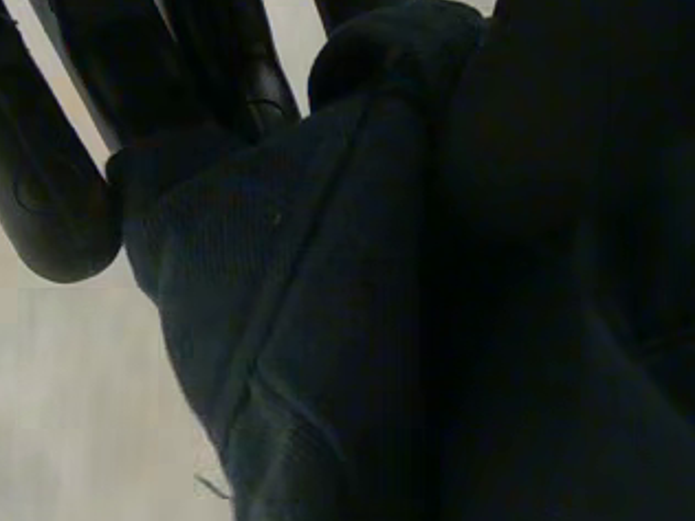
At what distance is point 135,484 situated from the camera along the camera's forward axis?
1.918 feet

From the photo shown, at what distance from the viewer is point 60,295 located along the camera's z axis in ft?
1.89

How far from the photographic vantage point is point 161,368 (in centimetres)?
57.7

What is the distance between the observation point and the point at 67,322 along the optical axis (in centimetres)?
57.3

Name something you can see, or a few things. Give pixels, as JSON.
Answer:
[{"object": "shorts", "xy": [586, 475]}]

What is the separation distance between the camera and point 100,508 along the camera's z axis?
0.59 meters

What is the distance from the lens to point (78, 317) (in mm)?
573
